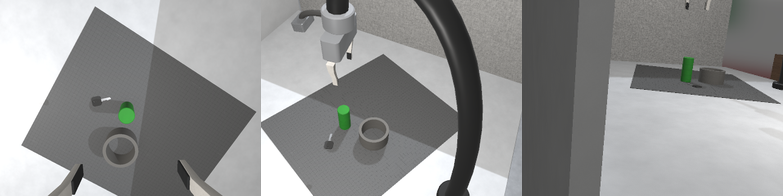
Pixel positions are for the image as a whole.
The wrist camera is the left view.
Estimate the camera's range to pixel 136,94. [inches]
14.6
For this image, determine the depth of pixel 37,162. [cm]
39.5
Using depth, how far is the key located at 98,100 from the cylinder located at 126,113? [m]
0.115
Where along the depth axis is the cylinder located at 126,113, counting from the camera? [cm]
29.0
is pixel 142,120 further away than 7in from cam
yep
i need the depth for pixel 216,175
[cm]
41.0
